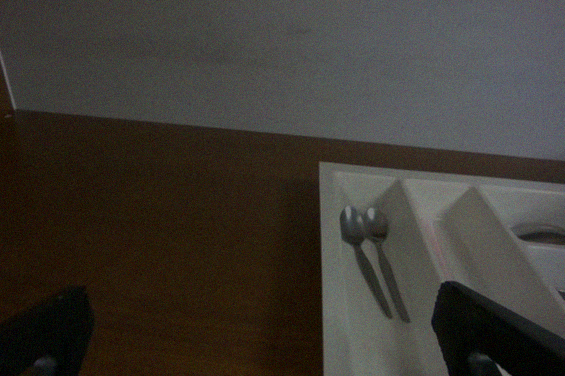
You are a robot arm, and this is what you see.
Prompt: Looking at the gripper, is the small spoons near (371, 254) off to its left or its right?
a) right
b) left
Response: a) right

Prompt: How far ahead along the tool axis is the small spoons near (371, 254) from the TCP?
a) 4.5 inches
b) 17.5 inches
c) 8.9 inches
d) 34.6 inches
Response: c) 8.9 inches

